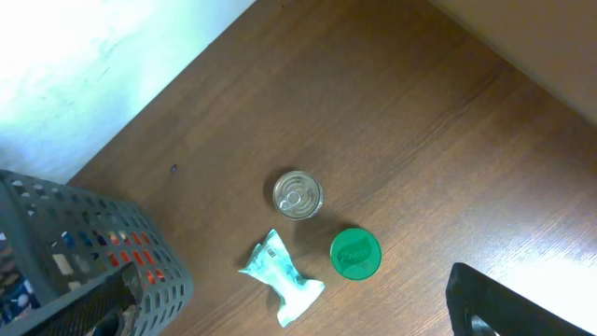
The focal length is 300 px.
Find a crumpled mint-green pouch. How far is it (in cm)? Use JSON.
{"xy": [283, 278], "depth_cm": 43.9}
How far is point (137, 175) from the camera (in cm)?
57.6
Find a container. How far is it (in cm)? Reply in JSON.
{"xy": [84, 232], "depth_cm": 35.6}
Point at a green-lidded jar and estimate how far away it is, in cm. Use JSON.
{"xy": [355, 252], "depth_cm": 38.8}
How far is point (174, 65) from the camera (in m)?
0.574
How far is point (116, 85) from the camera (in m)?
0.520
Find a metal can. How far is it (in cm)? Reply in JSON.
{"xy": [298, 194], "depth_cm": 47.1}
